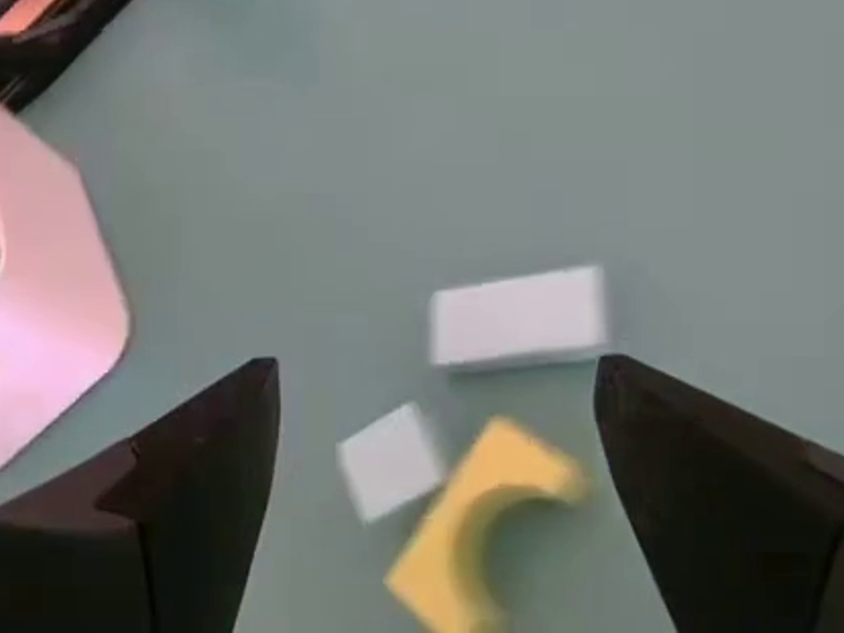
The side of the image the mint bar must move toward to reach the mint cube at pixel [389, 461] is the left.
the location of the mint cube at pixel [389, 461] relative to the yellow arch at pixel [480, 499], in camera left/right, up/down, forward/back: 0.027 m to the left, 0.007 m up and 0.016 m forward
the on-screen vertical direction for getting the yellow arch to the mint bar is up
